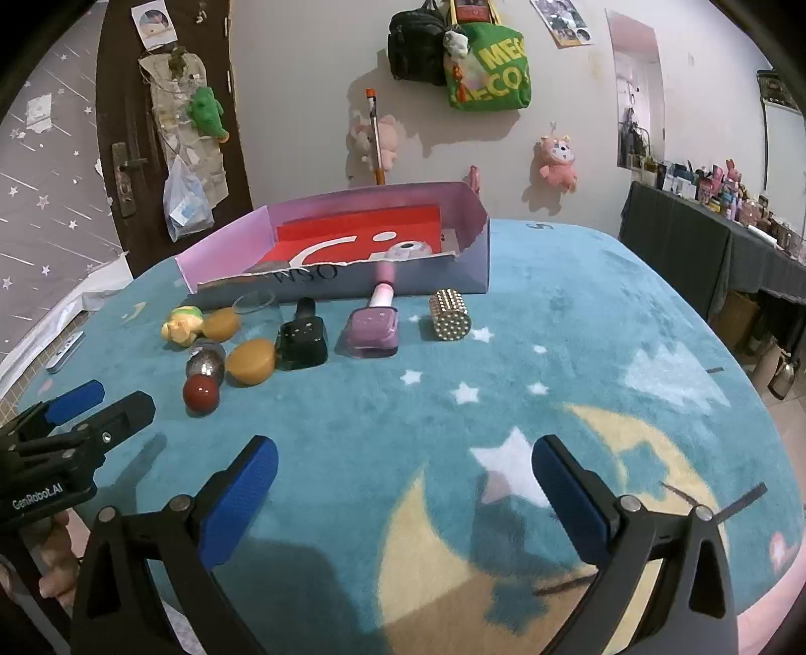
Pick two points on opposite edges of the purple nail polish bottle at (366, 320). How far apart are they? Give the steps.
Physical size ~ 3.4 cm
Opposite edges: (348, 320), (398, 320)
Size in the image = 398 - 348 = 50 px
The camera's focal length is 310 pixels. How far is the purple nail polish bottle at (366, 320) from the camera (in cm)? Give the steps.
Depth = focal length * physical size / size in the image = 310 * 3.4 / 50 = 21.1 cm
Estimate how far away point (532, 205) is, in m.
1.180
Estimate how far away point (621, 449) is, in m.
0.123
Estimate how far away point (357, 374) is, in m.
0.193
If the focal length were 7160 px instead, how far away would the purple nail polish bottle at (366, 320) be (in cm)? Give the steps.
Depth = focal length * physical size / size in the image = 7160 * 3.4 / 50 = 486.9 cm
